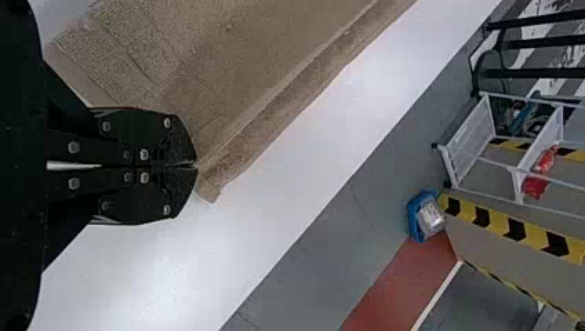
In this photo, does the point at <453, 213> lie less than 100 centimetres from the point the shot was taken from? no
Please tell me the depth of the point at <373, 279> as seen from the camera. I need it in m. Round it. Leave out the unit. 1.93
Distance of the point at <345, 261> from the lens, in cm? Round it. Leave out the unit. 173
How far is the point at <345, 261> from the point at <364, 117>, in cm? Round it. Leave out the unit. 150
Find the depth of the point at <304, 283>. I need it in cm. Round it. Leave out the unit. 159
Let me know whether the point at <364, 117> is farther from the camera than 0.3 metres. yes
